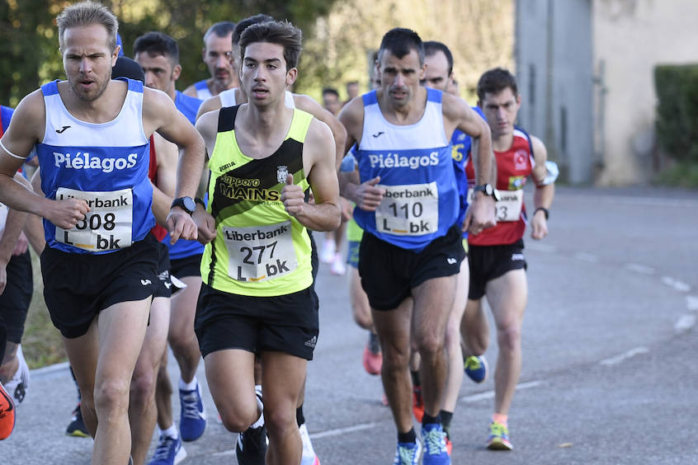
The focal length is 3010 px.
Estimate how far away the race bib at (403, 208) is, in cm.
1524.2
